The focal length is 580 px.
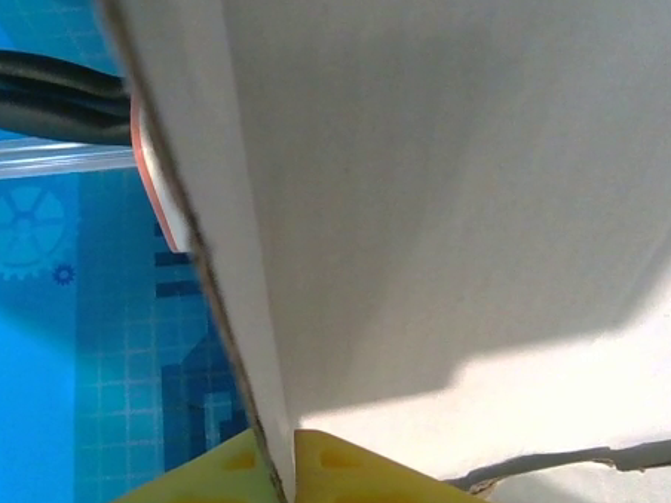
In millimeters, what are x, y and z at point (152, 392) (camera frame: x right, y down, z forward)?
(-229, 176, 709)

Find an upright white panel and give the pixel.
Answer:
[477,110]

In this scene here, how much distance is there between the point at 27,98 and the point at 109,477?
50.0 cm

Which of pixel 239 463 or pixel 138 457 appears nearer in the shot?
pixel 239 463

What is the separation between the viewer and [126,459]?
68.3 centimetres

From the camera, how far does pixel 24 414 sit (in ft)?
2.261

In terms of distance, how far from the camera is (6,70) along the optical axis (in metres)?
0.343

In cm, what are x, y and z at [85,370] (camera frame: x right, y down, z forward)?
(-31.7, 15.1, 71.1)

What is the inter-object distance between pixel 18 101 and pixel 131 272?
437mm

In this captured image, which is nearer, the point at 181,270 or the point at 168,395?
the point at 168,395

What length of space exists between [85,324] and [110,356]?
0.056 m

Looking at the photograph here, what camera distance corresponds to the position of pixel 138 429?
0.694 metres

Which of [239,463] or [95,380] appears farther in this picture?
[95,380]

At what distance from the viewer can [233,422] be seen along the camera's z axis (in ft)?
2.316

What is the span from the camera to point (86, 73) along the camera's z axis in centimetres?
36.6

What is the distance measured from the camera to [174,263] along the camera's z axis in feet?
2.496

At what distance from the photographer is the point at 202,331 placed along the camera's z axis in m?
0.736

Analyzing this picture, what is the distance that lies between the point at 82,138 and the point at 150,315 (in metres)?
0.411
